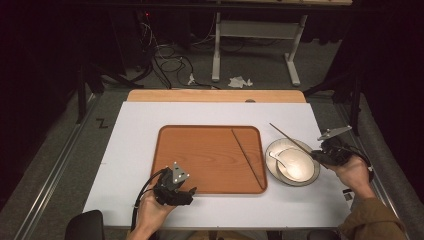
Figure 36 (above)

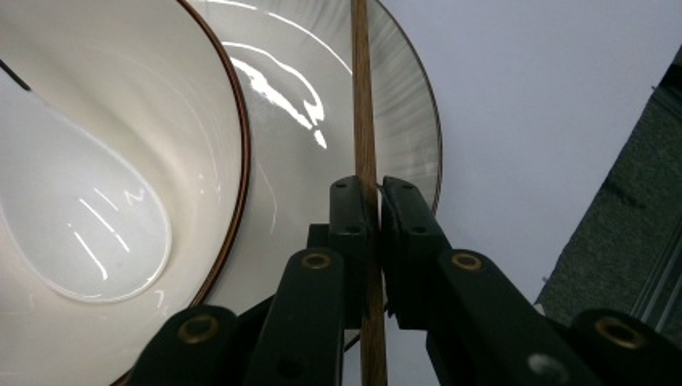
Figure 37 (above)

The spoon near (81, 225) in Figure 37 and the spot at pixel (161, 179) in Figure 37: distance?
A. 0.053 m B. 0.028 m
B.
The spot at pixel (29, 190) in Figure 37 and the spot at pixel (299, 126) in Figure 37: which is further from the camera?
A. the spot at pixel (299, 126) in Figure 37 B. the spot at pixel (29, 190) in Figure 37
A.
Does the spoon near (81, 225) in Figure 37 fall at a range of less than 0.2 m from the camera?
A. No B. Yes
B.
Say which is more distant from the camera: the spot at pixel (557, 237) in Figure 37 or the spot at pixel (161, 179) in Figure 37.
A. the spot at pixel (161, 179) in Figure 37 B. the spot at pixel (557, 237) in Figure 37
B.
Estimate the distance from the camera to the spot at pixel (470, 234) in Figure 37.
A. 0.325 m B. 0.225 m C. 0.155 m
C.
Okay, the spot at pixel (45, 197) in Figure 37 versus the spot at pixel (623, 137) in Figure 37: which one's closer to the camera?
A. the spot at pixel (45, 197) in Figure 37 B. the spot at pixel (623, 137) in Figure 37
A.
